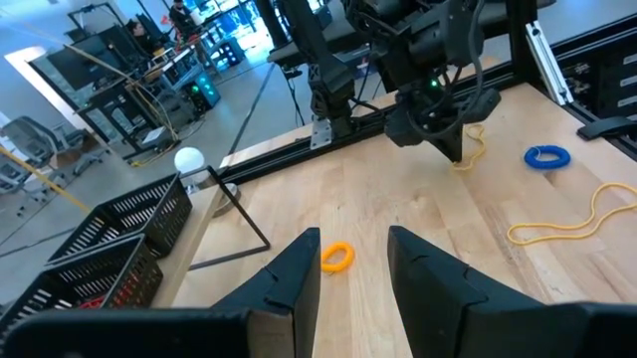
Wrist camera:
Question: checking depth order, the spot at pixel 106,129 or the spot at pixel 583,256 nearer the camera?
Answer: the spot at pixel 583,256

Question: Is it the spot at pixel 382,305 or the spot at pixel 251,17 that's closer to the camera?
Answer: the spot at pixel 382,305

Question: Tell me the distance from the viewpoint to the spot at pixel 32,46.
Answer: 4.41 meters

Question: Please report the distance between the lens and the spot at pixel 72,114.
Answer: 4.99 meters

